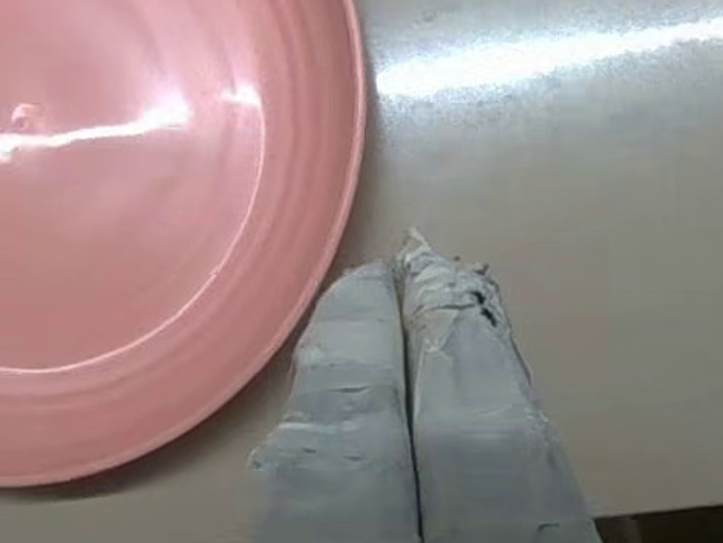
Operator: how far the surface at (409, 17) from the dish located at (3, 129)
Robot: 4.6 in.
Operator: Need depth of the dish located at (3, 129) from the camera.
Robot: 10.8 in.
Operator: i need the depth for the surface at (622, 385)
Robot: 10.4 in.
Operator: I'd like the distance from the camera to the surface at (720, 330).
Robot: 10.4 in.
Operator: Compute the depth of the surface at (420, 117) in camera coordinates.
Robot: 10.6 in.
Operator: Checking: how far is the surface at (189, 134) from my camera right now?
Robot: 10.7 in.
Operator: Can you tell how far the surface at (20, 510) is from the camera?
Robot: 10.8 in.
